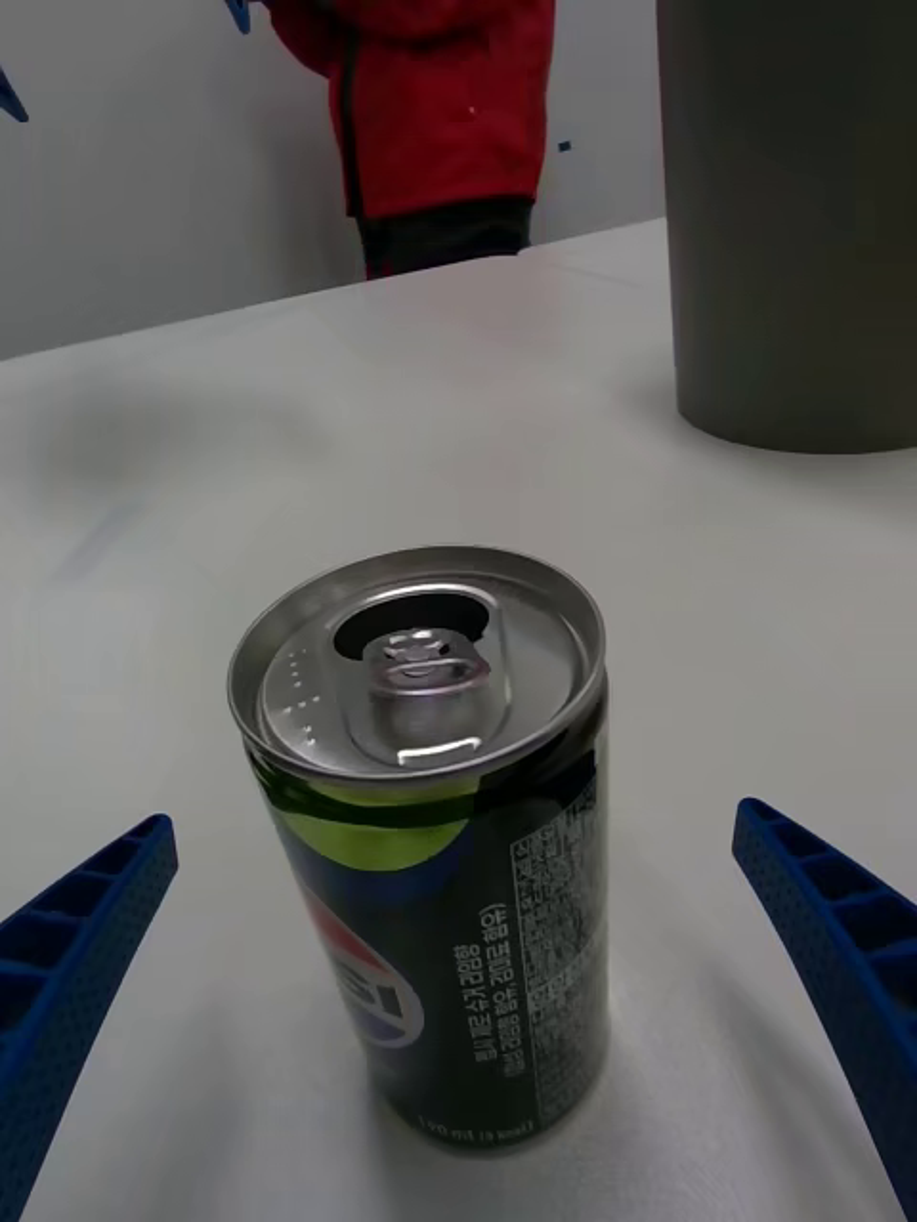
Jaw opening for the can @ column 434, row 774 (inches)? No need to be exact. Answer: 2 inches
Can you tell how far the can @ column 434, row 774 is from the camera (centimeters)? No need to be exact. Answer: 8 centimeters
